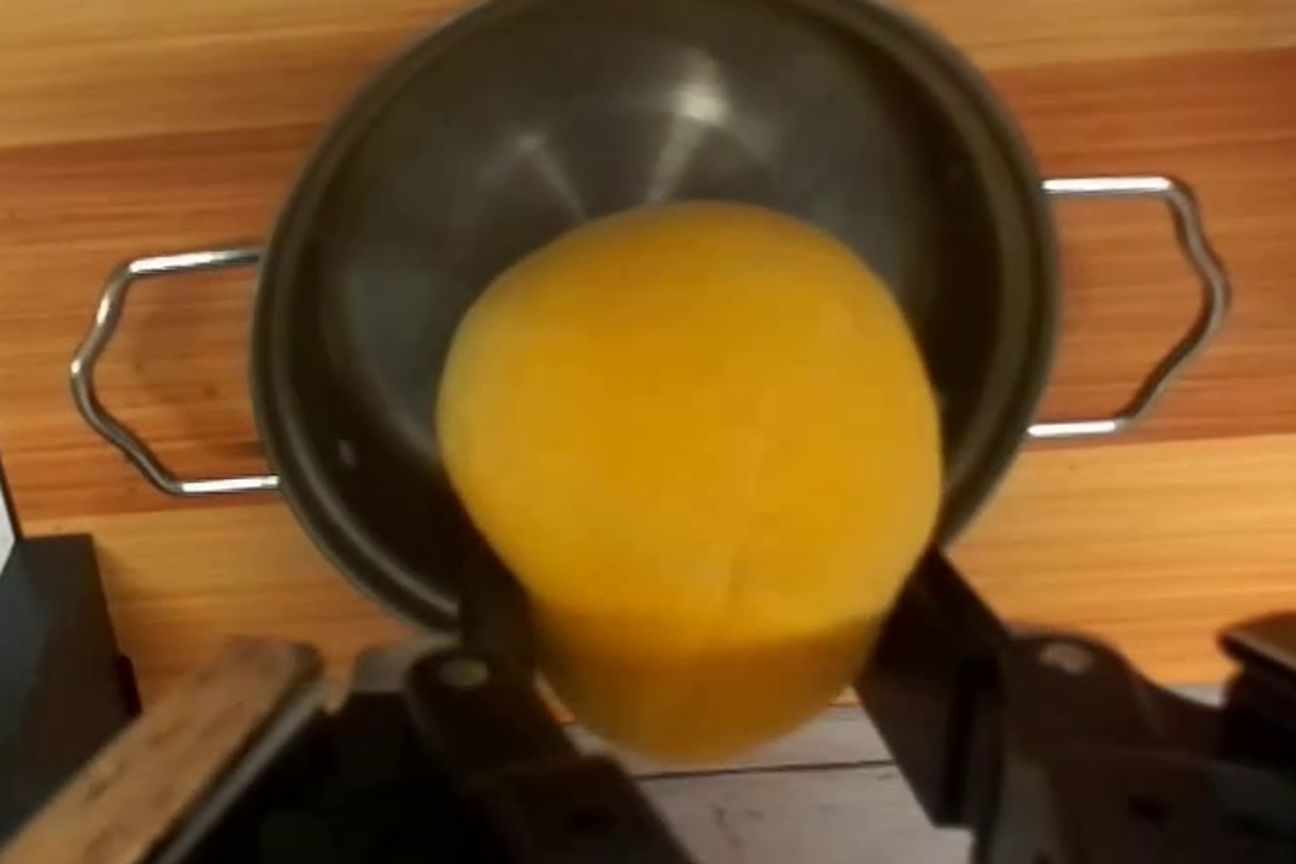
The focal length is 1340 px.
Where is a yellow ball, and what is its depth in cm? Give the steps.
Pixel: (684, 392)
Opposite edges: (507, 564), (921, 364)
Size in the image = √((921 − 507)² + (564 − 364)²) = 460 px
Real size ≈ 5.2 cm
Distance = focal length × real size ÷ size in the image = 1340 × 5.2 ÷ 460 = 15.1 cm
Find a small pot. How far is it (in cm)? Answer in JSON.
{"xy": [653, 79], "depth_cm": 17.3}
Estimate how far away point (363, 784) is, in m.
0.120
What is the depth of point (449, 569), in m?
0.197
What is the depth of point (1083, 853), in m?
0.090
